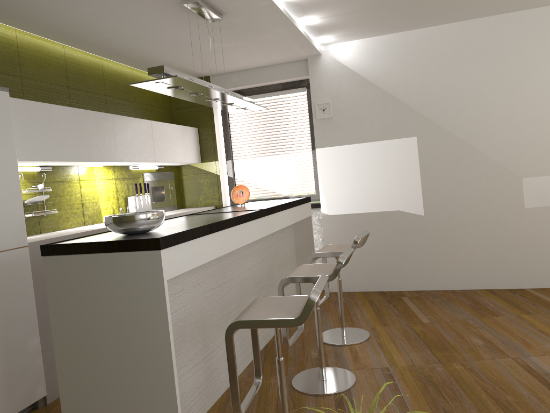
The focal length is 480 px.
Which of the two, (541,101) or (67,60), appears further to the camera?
(541,101)

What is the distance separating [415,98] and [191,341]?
3.56 meters

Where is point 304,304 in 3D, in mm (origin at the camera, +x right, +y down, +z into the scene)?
(141, 460, 2246)

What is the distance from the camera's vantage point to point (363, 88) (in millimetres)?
5157

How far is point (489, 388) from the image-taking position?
281 cm

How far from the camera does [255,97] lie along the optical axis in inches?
229

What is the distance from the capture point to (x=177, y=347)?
8.46 ft

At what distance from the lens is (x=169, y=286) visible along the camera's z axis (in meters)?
2.55

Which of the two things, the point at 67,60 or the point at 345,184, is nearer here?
the point at 67,60

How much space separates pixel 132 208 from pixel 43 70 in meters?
1.52

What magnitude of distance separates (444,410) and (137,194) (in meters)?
3.46

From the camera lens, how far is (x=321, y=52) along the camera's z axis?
207 inches

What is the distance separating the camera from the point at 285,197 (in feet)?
19.0

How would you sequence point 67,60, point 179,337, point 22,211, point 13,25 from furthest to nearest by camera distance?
point 67,60
point 13,25
point 22,211
point 179,337

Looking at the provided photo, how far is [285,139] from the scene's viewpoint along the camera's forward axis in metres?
5.77

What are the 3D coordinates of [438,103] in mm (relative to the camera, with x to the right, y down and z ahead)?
(1693, -1068, 4946)

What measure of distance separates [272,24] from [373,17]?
1.01m

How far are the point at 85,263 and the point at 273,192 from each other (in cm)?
377

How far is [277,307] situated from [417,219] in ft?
10.6

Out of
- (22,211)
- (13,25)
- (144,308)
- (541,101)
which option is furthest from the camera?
(541,101)

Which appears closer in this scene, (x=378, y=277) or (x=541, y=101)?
(x=541, y=101)

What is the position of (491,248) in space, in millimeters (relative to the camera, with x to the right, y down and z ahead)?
(2227, 429, 4907)

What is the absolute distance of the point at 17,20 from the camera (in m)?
3.47
